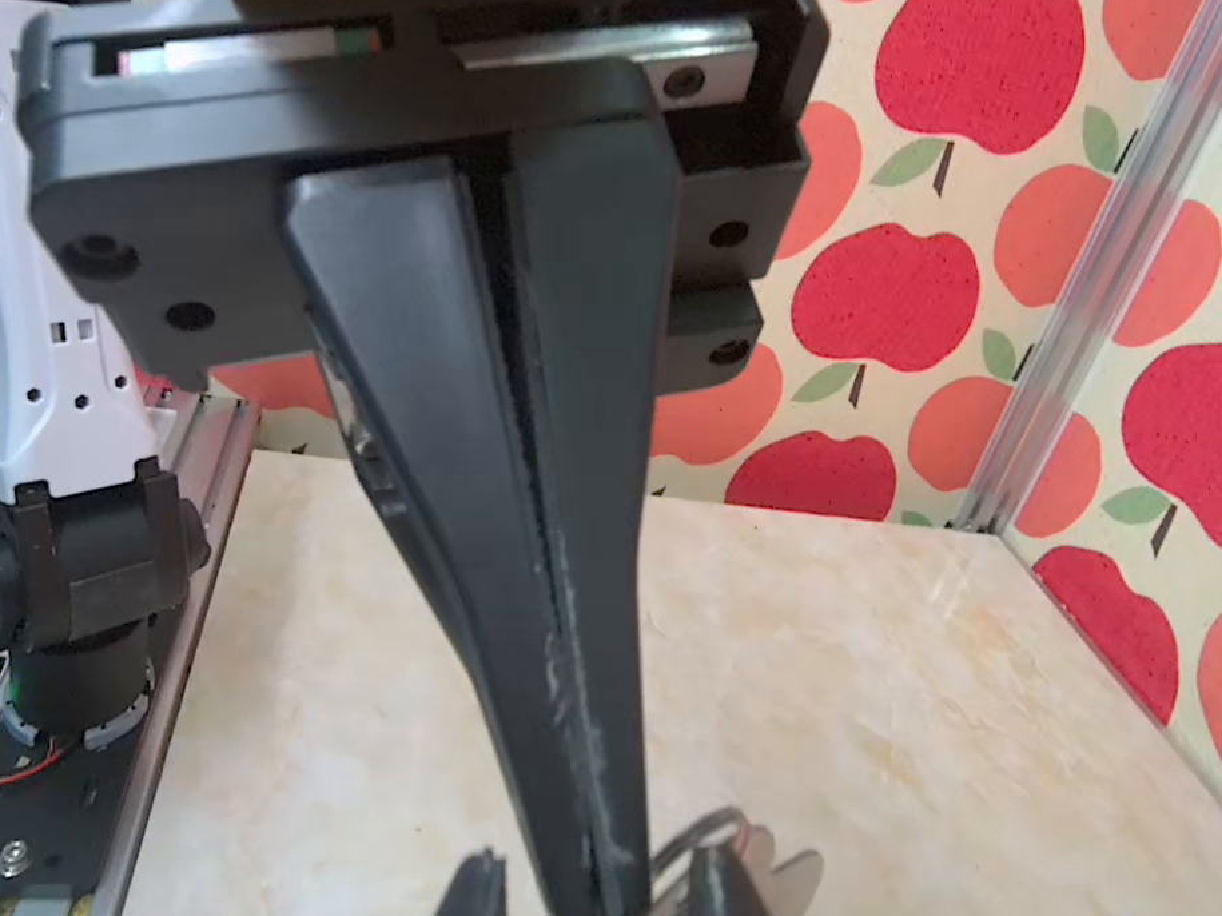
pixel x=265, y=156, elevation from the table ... 38.9 centimetres
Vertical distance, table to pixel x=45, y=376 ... 20.0 centimetres
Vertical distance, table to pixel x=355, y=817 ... 0.0 centimetres
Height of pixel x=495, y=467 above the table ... 36.9 centimetres
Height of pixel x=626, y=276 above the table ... 38.7 centimetres
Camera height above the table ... 42.1 centimetres
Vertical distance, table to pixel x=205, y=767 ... 0.0 centimetres
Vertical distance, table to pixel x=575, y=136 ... 39.8 centimetres
